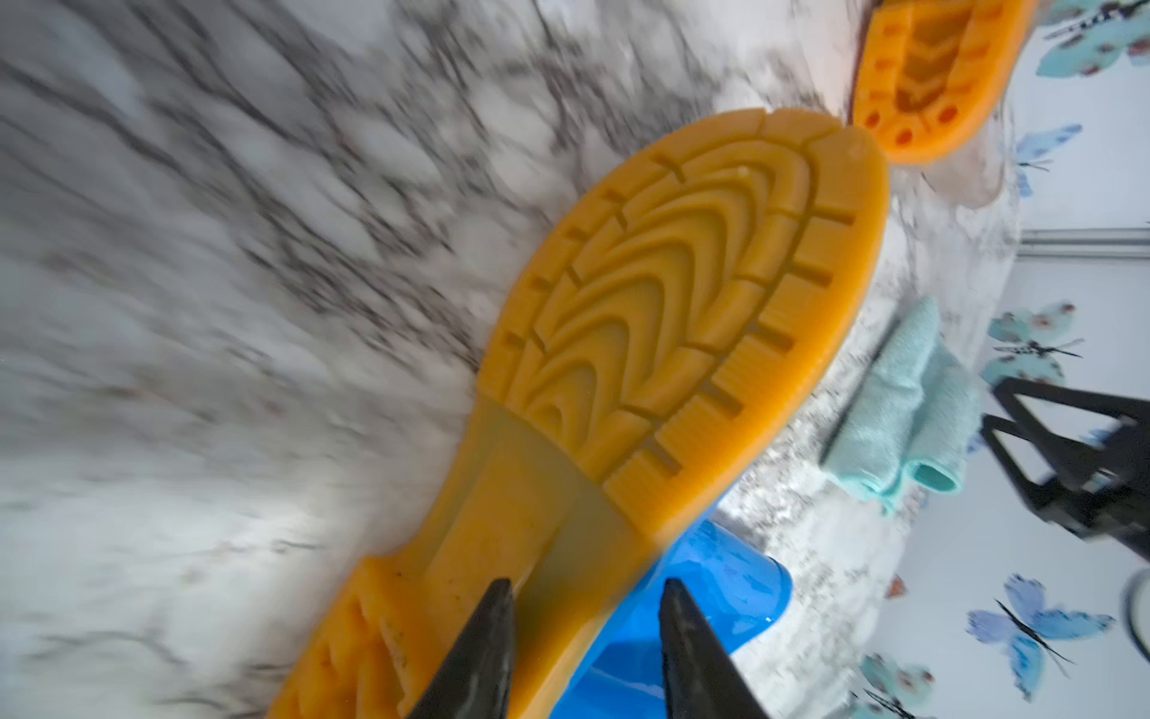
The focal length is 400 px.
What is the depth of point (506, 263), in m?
0.14
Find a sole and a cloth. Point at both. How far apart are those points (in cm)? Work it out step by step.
Sole: at (680, 310), depth ≈ 9.6 cm
Cloth: at (908, 428), depth ≈ 35.4 cm
Offset across the image ≈ 27.2 cm
Depth offset = 35.4 - 9.6 = 25.8 cm
Total distance = √(offset across the image² + depth offset²) = √(27.2² + 25.8²) = 37.5 cm
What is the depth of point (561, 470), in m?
0.10
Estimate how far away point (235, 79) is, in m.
0.09
